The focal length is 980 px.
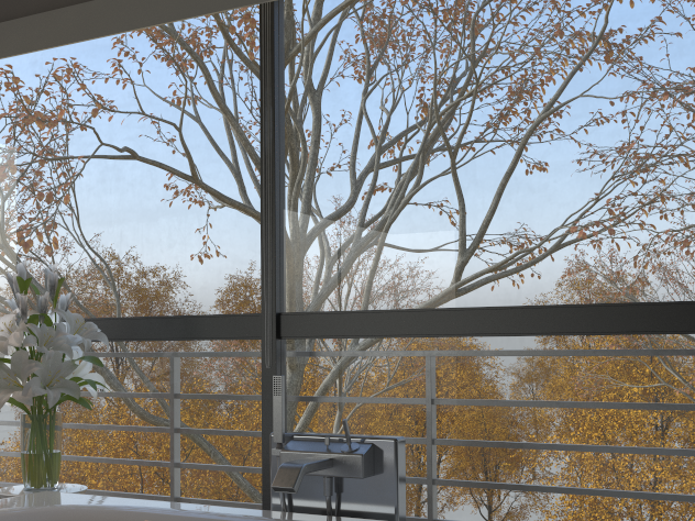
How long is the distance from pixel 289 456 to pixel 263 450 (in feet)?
2.45

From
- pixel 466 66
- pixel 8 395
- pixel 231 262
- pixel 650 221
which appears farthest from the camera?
pixel 466 66

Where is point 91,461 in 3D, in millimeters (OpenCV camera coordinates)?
(-2024, 1587, 7584)

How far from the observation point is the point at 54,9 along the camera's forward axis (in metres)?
3.98

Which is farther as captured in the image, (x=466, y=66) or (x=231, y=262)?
(x=466, y=66)

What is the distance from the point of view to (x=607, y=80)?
187 inches

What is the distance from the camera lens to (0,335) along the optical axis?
10.6ft

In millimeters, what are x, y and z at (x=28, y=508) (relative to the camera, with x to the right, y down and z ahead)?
(-918, 712, 2741)

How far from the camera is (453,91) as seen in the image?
1946cm

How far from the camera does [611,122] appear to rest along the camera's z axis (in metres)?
4.76

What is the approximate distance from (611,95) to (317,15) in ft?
43.3

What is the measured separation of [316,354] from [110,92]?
7.16 feet

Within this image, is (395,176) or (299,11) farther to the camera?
(299,11)

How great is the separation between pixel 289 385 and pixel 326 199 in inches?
435

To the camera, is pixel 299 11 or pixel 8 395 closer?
pixel 8 395

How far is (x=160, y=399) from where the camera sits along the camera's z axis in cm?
1590

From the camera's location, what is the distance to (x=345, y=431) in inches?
102

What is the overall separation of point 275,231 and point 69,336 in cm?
79

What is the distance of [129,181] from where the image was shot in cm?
595

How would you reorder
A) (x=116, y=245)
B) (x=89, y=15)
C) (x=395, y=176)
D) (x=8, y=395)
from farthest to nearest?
(x=116, y=245)
(x=395, y=176)
(x=89, y=15)
(x=8, y=395)

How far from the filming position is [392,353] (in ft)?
21.1

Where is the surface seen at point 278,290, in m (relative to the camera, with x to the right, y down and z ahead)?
(-0.24, 0.11, 3.42)

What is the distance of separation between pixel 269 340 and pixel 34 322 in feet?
2.65
